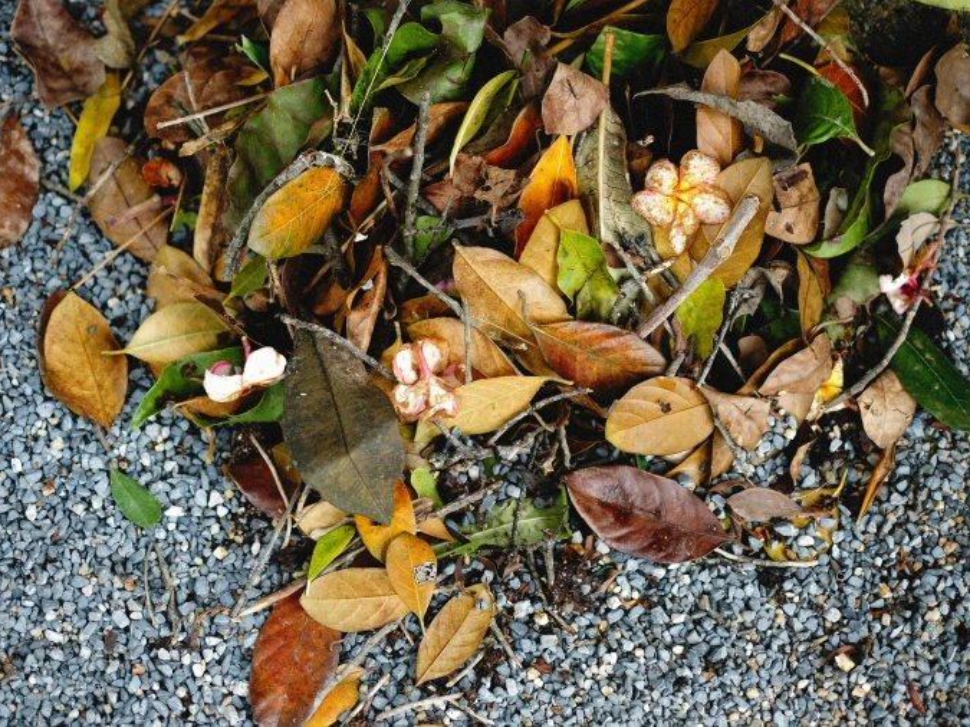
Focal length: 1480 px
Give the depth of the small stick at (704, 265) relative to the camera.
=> The depth is 63.4 cm.
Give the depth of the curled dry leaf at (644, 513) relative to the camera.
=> The depth is 68.6 cm.
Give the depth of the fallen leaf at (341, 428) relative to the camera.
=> The depth is 65.2 cm.
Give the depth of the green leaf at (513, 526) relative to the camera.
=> The depth is 69.0 cm.
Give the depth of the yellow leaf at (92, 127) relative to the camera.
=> The depth is 73.3 cm.
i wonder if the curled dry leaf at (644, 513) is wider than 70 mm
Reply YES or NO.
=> NO
